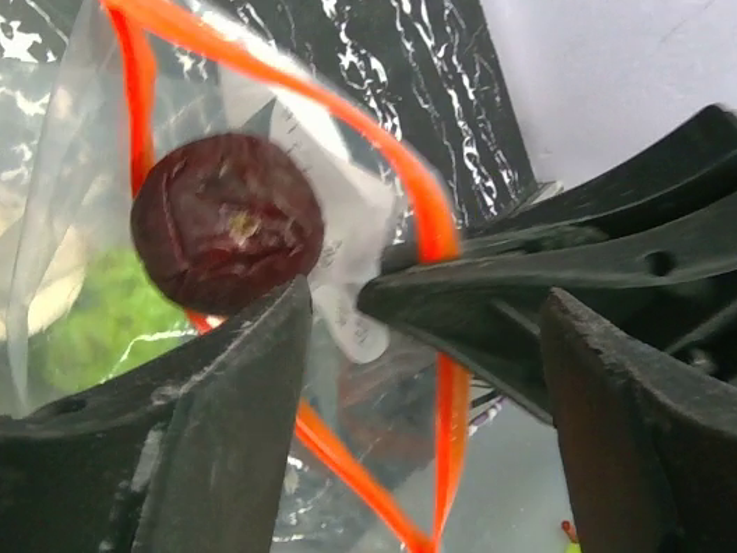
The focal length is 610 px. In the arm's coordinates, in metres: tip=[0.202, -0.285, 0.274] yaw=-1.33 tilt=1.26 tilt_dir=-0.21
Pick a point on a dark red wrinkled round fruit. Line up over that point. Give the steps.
Dark red wrinkled round fruit: at (229, 231)
Spot straight below the gripper: (357, 301)
Error right in the picture ≈ -0.030 m
Error up in the picture ≈ 0.017 m
Picture right, in the arm's axes = (cos(yaw), sin(yaw)) = (cos(-1.33), sin(-1.33)) = (0.238, -0.971)
Picture up, in the arm's axes = (-sin(yaw), cos(yaw)) = (0.971, 0.238)
Move = error right * picture right + error up * picture up = -0.030 * (0.238, -0.971) + 0.017 * (0.971, 0.238) = (0.009, 0.033) m
Target = tip + move = (0.202, -0.285) + (0.009, 0.033) = (0.211, -0.252) m
Distance to move = sqrt(0.009^2 + 0.033^2) = 0.034 m
Lined up before the move (within 0.02 m)? 0.034 >= 0.02, so no
